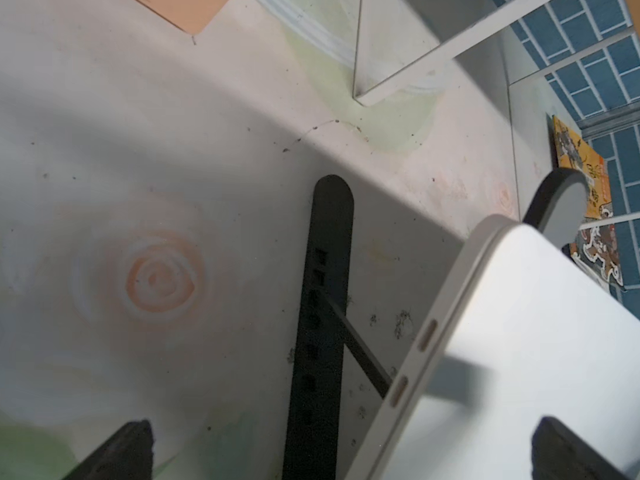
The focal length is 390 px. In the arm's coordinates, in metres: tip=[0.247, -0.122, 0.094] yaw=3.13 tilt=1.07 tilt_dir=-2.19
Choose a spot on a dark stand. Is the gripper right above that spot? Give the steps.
Dark stand: pixel (320, 314)
Going straight down, the gripper lands at: (184, 389)
Gap right in the picture ≈ 0.062 m
Gap up in the picture ≈ 0.028 m
Picture right, in the arm's axes = (cos(yaw), sin(yaw)) = (cos(3.13), sin(3.13)) = (-1.000, 0.012)
Picture up, in the arm's axes = (-sin(yaw), cos(yaw)) = (-0.012, -1.000)
Move = gap right · picture right + gap up · picture up = 0.062 · (-1.000, 0.012) + 0.028 · (-0.012, -1.000) = (-0.062, -0.027) m
Goal = tip + move = (0.247, -0.122) + (-0.062, -0.027) = (0.185, -0.149) m
Distance to move = √((-0.062)² + (-0.027)²) = 0.068 m
Lined up (within 0.02 m)? 0.068 ≥ 0.02, so no
